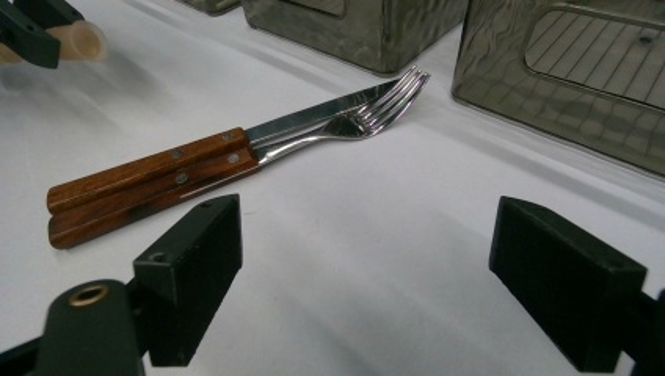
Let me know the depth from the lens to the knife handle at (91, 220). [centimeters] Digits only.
15.3
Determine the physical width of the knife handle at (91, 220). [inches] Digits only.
0.6
